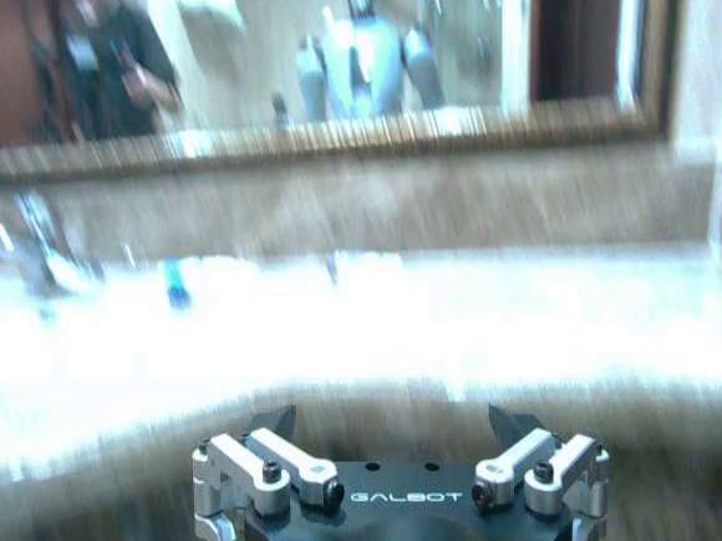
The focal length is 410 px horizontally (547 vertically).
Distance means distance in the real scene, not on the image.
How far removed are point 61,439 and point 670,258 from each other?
28.87 inches

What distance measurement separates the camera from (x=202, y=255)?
77.5 centimetres

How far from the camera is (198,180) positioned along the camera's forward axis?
2.500ft

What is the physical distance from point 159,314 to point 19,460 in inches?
9.86

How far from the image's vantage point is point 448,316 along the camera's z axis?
452 mm

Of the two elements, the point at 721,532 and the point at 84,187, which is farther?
the point at 84,187

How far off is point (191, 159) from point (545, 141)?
61.7 cm

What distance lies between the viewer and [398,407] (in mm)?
357

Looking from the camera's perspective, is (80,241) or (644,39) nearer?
(644,39)

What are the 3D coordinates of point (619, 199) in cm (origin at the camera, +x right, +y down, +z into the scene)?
(40.6, -8.4, 62.7)

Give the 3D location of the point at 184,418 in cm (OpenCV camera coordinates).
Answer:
(-14.9, 9.4, 34.2)

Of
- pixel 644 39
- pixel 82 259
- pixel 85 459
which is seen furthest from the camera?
pixel 82 259

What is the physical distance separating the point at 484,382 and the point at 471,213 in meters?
0.371

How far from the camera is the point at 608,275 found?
1.732 feet

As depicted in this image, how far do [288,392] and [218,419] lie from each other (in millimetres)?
62

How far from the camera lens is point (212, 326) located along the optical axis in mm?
484

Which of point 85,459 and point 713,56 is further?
point 713,56

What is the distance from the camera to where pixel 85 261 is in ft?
2.485

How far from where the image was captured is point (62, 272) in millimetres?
725

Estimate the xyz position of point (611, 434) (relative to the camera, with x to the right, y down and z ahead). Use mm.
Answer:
(209, 103, 328)

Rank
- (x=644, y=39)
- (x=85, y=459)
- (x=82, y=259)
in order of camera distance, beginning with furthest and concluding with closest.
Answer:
(x=82, y=259), (x=644, y=39), (x=85, y=459)

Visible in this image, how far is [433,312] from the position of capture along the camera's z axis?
461mm

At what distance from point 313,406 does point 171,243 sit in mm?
539
